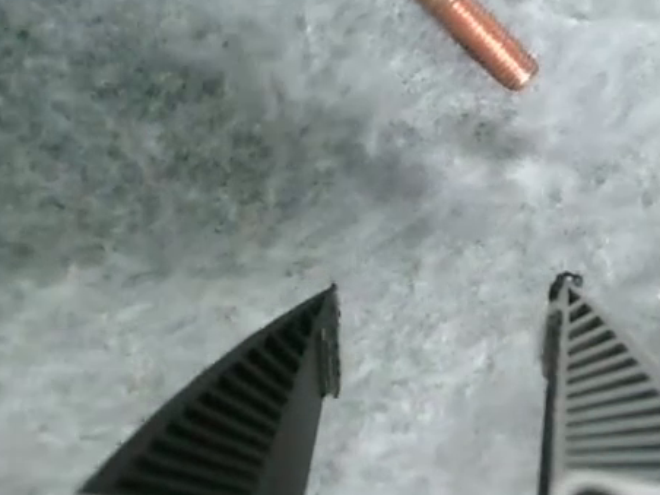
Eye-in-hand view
> For this image, determine the depth of the spot at pixel [576, 43]. Answer in a sentence.
The range from the camera to the spot at pixel [576, 43] is 161 mm.
> From the camera, how far is the spot at pixel [171, 154]? Answer in a sentence.
The camera depth at the spot at pixel [171, 154] is 145 mm.
> How far away from the viewer does the spot at pixel [184, 78] sit? Answer in a sentence.
The spot at pixel [184, 78] sits 146 mm from the camera.
> How far away from the viewer does the spot at pixel [387, 431] sit? Answer in a sentence.
Looking through the camera, the spot at pixel [387, 431] is about 154 mm away.
> i need the depth for the spot at pixel [54, 78]
Answer in a sentence.
The image puts the spot at pixel [54, 78] at a depth of 142 mm.
> distance from the spot at pixel [95, 241] to the spot at pixel [387, 431]? Answer in a sentence.
The spot at pixel [95, 241] and the spot at pixel [387, 431] are 77 mm apart.
> The spot at pixel [95, 241]: less than 180 mm from camera?
Yes.
> What is the distance between the camera and the spot at pixel [392, 425]? Answer in a sentence.
The distance between the lens and the spot at pixel [392, 425] is 154 mm.
